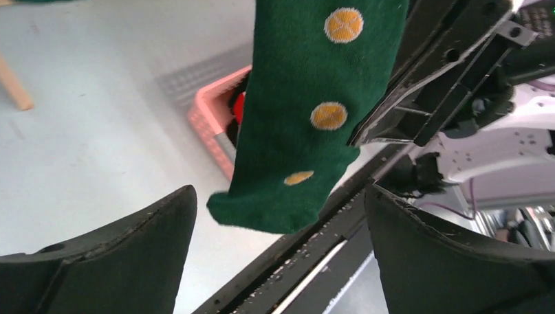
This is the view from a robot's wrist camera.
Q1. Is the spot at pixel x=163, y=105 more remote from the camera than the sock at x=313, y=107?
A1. yep

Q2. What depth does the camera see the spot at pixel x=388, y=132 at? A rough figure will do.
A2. 8 inches

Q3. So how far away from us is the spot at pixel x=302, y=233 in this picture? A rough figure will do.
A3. 22 inches

